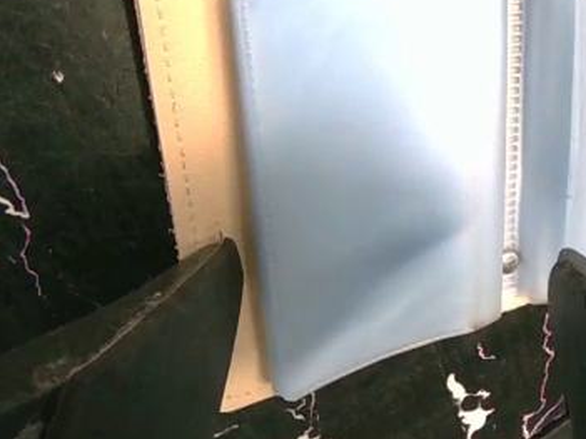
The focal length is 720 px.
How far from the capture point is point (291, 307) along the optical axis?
0.519 feet

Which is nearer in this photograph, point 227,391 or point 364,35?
point 364,35

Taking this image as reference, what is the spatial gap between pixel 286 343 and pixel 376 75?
6.1 centimetres

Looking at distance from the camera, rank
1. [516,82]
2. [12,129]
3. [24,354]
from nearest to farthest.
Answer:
[24,354]
[12,129]
[516,82]

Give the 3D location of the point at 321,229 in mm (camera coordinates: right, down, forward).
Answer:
(7, 2, 153)

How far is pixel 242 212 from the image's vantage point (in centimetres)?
15.1

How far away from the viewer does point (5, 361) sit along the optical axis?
0.303 ft

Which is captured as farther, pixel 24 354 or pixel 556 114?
pixel 556 114

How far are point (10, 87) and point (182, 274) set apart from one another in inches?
1.71

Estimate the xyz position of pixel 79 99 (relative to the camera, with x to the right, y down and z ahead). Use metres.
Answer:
(-0.037, -0.022, 0.134)

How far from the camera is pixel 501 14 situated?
148mm

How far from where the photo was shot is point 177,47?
0.133 meters

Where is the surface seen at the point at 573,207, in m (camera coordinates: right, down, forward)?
(0.069, -0.003, 0.171)

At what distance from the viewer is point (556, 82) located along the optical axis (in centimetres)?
15.7

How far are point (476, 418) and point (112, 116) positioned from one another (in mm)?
137

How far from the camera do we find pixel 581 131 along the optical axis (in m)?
0.162

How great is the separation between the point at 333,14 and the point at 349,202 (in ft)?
0.130

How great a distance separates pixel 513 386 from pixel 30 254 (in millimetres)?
139

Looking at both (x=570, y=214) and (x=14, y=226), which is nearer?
(x=14, y=226)

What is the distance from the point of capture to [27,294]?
0.146m

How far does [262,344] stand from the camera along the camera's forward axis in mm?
167

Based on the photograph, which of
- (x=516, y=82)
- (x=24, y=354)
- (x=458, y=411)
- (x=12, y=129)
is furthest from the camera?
(x=458, y=411)

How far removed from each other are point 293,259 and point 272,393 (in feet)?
0.127
